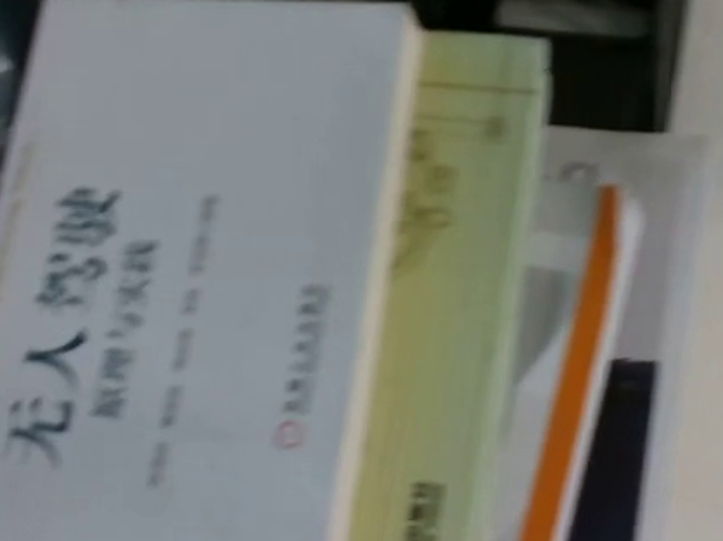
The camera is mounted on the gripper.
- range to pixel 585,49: 316 mm
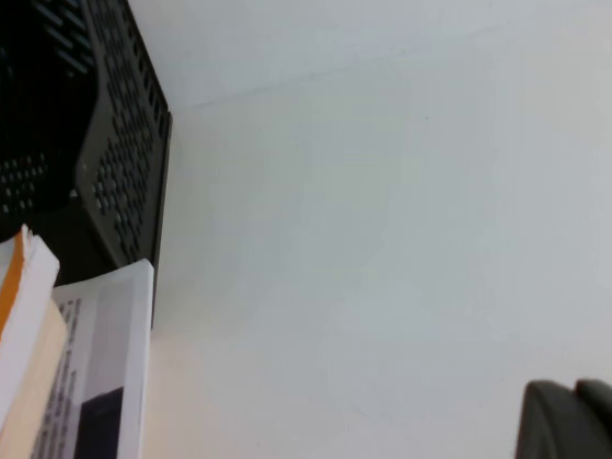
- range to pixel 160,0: 516 mm
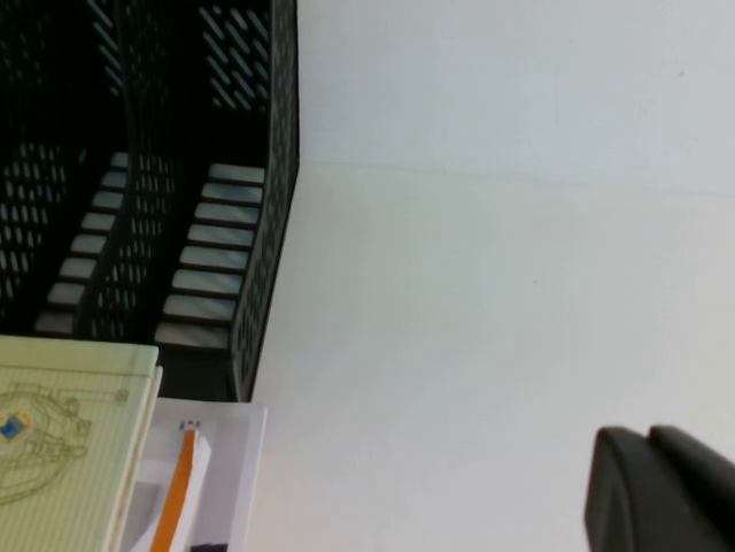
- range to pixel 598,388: 471 mm
